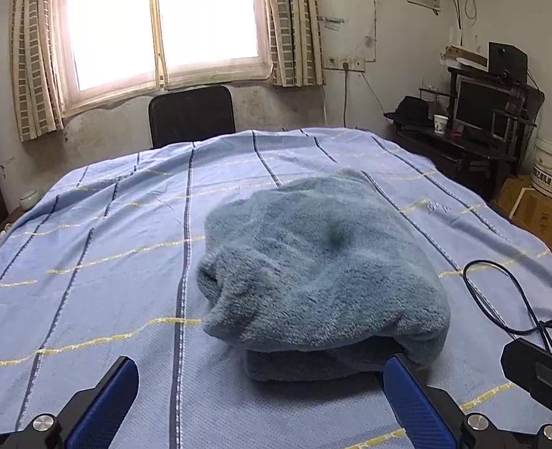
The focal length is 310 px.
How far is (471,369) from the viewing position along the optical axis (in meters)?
0.206

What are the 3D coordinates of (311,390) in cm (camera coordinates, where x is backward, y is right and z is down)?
(-20.6, 2.8, 12.3)

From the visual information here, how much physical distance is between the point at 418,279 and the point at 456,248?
0.236 meters

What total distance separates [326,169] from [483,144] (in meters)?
1.119

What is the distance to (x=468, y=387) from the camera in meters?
0.191

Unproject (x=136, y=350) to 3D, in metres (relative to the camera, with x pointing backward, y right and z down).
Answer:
(-0.240, -0.127, 0.111)

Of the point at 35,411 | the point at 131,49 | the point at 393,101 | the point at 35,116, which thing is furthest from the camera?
the point at 393,101

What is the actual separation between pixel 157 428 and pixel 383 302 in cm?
18.3

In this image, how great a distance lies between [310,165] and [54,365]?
1.873ft

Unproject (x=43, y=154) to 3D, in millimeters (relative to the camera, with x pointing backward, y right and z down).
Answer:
(-1332, -1289, -458)

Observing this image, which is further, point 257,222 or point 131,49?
point 131,49

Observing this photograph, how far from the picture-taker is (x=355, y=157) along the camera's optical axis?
27.58 inches

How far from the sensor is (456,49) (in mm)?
1327

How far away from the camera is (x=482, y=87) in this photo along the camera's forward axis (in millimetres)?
1323

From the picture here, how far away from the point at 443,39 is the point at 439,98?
16.99 inches

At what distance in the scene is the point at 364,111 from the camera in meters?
1.670

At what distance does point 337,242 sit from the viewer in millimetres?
238

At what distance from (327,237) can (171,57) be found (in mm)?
1540

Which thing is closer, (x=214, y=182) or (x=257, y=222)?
(x=257, y=222)

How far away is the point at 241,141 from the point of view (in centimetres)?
78.2

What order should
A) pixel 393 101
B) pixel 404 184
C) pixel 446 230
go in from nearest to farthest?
pixel 446 230 < pixel 404 184 < pixel 393 101

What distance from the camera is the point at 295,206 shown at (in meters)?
0.278

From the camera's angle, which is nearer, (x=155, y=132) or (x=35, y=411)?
(x=35, y=411)
